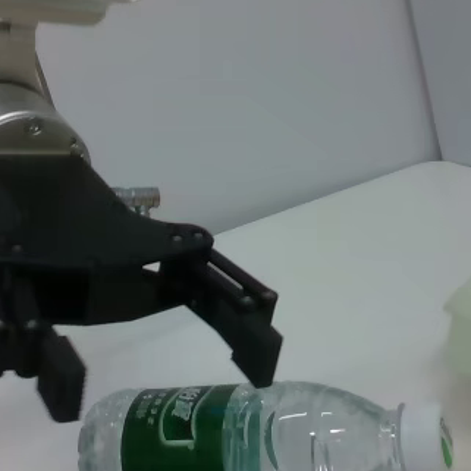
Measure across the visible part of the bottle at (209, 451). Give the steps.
True span ≈ 18.1 cm
Edge pixels: (78, 457), (450, 442)
Apparent span = √((450 - 78)² + (457 - 442)²) = 372 px
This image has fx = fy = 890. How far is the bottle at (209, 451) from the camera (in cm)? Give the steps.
Distance from the camera = focal length · true span / apparent span = 890 · 18.1 / 372 = 43.3 cm
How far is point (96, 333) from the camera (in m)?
0.695
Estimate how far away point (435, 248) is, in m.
0.687
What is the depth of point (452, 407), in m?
0.472
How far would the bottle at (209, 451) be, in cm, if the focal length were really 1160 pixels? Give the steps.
Distance from the camera = focal length · true span / apparent span = 1160 · 18.1 / 372 = 56.4 cm
